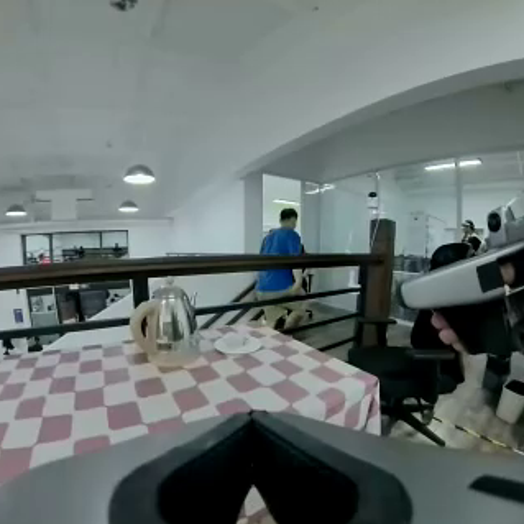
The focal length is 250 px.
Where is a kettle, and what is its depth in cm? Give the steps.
Position in the image: (168, 324)
Edge pixels: (143, 352), (193, 308)
Apparent span = sqrt((193 - 143)^2 + (352 - 308)^2) = 67 px
Actual span ≈ 18.7 cm
Depth = focal length * actual span / apparent span = 250 * 18.7 / 67 = 69.8 cm
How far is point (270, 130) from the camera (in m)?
2.532
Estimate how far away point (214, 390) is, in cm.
54.8
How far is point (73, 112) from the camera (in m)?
2.979
